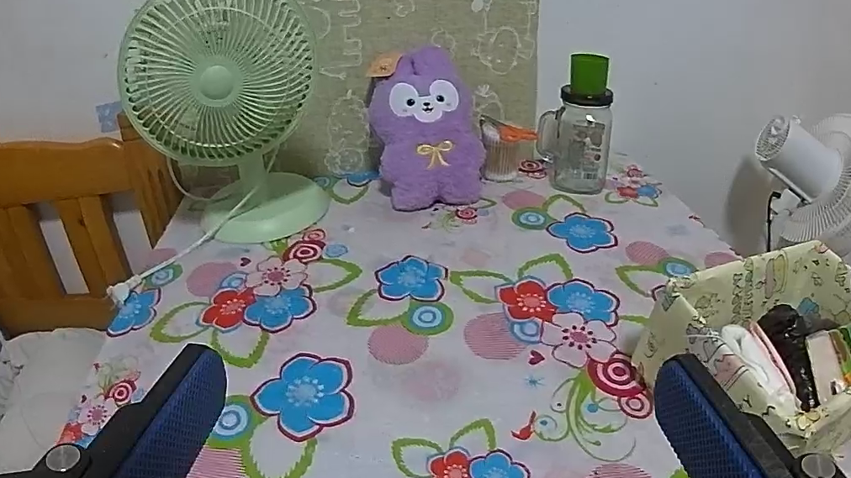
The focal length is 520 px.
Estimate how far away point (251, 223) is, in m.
0.612
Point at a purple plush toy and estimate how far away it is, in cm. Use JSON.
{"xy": [433, 154], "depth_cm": 65.5}
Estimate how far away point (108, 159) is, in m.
0.665
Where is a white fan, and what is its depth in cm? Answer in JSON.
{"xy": [835, 170], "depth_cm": 71.4}
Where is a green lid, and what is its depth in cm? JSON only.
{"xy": [588, 67], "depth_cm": 64.0}
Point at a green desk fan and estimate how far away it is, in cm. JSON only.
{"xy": [219, 48], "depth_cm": 46.7}
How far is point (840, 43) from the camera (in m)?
0.825
